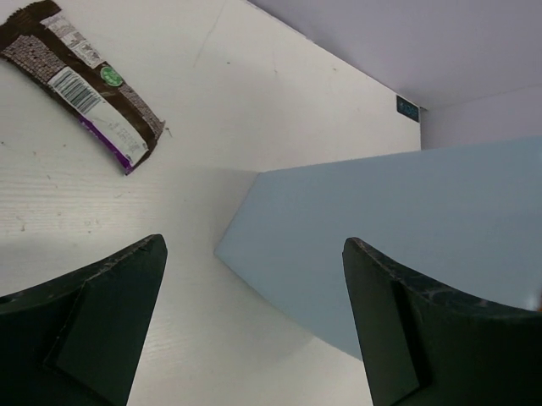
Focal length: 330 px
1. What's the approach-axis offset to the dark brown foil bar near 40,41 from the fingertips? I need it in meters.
0.155m
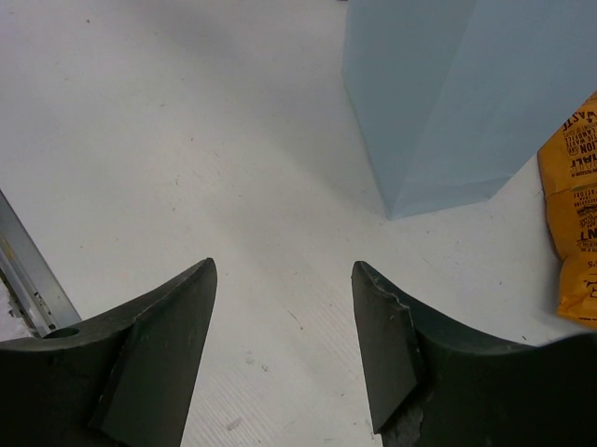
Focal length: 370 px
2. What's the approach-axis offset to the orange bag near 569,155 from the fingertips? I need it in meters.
0.210m
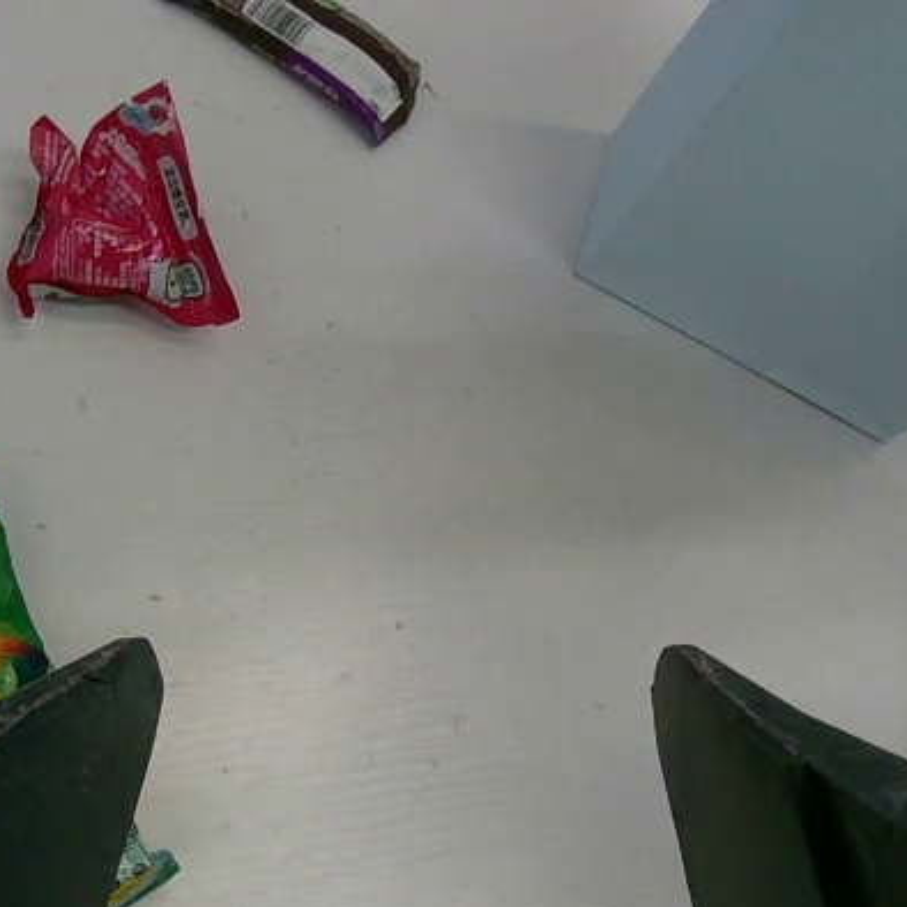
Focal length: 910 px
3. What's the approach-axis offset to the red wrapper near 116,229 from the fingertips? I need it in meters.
0.227m
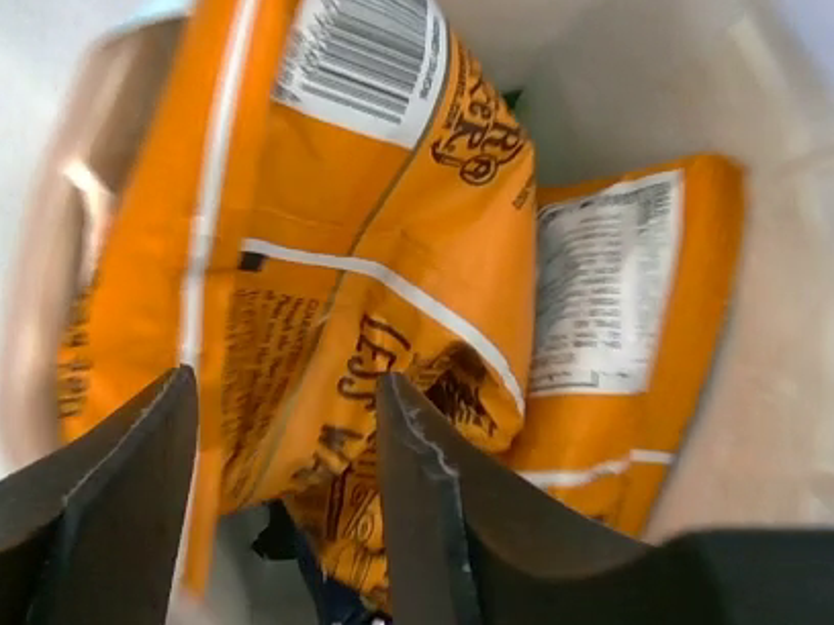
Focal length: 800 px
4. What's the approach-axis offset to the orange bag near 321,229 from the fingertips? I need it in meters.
0.043m
